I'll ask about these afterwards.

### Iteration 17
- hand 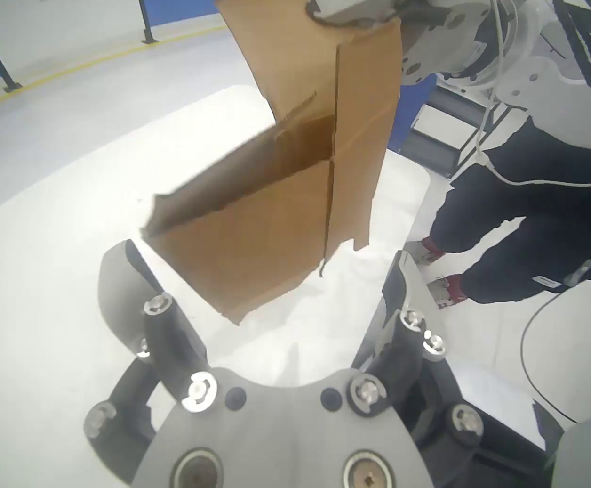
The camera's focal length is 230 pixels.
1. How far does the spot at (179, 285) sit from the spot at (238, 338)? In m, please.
Around 0.11 metres.
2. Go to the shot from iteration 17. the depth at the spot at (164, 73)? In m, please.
Estimated at 1.99 metres.
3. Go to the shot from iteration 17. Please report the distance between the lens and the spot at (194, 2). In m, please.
The depth is 2.39 metres.

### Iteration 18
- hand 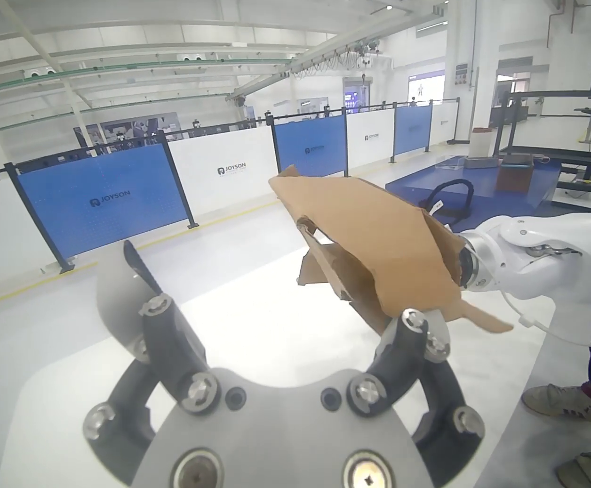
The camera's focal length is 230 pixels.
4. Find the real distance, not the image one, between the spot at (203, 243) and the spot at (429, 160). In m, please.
Straight line: 4.36 metres.
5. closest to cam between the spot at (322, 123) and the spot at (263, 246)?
The spot at (263, 246) is in front.
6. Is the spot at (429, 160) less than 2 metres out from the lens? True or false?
false
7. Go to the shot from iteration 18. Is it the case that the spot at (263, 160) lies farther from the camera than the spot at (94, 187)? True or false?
true
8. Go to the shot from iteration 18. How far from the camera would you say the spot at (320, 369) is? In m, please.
It's about 0.39 metres away.
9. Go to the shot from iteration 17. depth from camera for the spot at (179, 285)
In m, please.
It's roughly 0.30 metres from the lens.
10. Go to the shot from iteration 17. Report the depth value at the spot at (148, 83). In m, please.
1.86 metres.
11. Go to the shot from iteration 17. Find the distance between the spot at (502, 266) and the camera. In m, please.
Estimated at 0.67 metres.
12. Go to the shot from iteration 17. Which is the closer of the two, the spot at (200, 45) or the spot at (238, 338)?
I'd say the spot at (238, 338).
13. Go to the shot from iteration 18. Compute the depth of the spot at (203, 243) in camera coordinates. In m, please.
About 2.55 metres from the camera.
